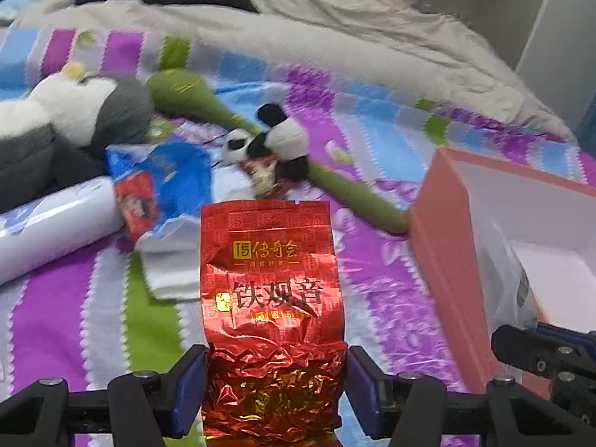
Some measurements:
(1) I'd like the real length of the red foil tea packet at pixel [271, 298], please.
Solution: 9.2 centimeters
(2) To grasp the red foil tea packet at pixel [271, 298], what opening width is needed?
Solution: 5.1 centimeters
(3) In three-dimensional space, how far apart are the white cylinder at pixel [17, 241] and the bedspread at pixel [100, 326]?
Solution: 11.2 centimeters
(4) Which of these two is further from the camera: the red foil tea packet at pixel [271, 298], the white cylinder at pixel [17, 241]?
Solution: The white cylinder
